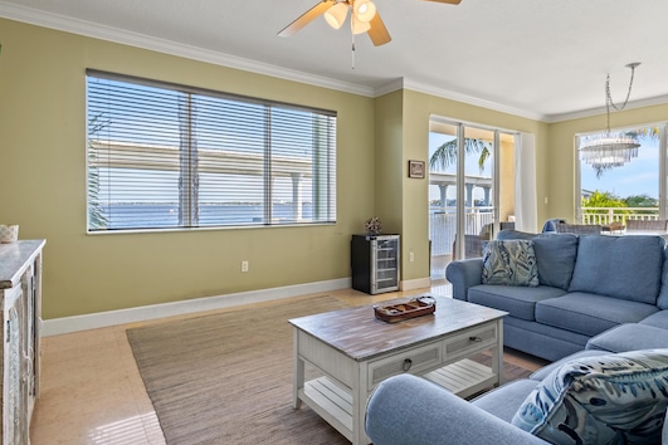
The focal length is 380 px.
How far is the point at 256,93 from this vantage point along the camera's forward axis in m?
4.31

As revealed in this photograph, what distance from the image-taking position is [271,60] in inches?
166

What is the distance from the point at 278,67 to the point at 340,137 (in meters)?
1.16

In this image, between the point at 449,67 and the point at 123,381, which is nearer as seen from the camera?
the point at 123,381

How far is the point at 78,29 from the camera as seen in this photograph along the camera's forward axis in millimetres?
3342

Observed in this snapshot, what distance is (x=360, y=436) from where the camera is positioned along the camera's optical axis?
65.9 inches

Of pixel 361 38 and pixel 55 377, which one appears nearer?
pixel 55 377

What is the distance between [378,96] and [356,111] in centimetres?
40

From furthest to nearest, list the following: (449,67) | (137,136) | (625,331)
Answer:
1. (449,67)
2. (137,136)
3. (625,331)

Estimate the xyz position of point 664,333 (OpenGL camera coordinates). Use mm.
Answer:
(1676, -562, -1914)

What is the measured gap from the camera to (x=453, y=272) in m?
3.20

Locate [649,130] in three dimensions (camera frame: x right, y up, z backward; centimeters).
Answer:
(493, 145, -583)

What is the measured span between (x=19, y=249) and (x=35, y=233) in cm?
169

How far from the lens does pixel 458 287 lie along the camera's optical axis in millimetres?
3184

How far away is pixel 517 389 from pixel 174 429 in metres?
1.64

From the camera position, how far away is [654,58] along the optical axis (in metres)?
3.98

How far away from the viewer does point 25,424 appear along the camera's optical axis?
168 centimetres

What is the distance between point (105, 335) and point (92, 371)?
30.2 inches

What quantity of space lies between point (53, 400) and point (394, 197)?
3.89 meters

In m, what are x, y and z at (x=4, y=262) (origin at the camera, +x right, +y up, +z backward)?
(-1.27, -0.15, -1.51)

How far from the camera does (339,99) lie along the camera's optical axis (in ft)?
16.3

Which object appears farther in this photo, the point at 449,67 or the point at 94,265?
the point at 449,67

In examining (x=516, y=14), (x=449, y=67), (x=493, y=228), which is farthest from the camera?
(x=493, y=228)
